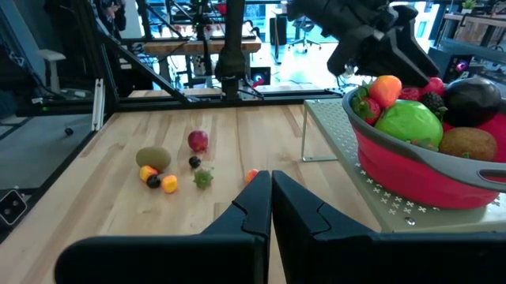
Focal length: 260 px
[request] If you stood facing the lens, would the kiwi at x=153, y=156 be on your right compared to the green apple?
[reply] yes
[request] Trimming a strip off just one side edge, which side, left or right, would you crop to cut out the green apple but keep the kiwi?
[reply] right
